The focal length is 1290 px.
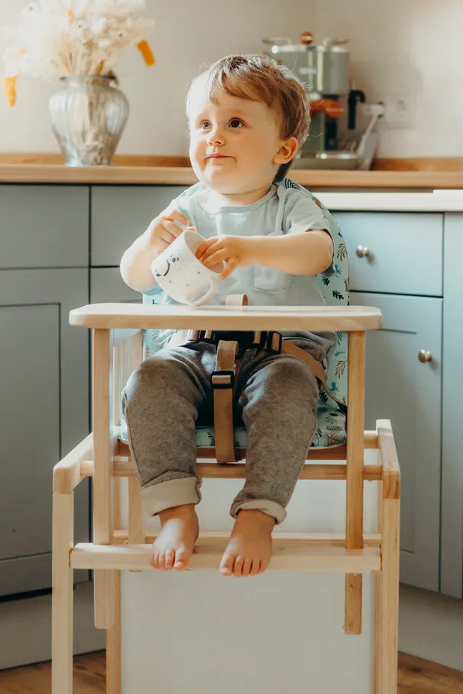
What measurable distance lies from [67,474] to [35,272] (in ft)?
2.92

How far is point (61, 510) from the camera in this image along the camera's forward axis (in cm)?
165

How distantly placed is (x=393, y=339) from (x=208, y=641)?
30.7 inches

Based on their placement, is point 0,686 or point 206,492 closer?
point 206,492

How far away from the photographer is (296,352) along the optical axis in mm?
1765

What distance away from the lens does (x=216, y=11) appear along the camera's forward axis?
330 centimetres

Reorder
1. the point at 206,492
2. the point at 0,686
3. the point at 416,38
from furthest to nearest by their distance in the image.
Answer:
the point at 416,38 → the point at 0,686 → the point at 206,492

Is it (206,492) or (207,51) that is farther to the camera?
(207,51)

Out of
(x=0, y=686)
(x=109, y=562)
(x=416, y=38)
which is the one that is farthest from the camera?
(x=416, y=38)

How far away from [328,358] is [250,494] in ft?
1.09

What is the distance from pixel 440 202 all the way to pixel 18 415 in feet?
2.92

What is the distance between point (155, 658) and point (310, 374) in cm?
59

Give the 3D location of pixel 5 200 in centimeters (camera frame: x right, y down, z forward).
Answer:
(-42, -27, 241)

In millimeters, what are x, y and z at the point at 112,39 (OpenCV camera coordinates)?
(-253, -653, 2732)

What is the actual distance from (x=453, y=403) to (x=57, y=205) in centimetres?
84

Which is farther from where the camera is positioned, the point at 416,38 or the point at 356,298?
the point at 416,38

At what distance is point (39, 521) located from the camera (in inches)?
99.0

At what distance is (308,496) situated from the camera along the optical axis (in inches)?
77.2

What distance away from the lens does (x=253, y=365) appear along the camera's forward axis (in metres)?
1.75

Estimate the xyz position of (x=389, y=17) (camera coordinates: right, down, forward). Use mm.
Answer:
(406, -845, 3283)

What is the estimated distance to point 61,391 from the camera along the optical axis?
8.27ft

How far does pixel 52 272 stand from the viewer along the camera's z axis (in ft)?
8.16

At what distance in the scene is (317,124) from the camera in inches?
123
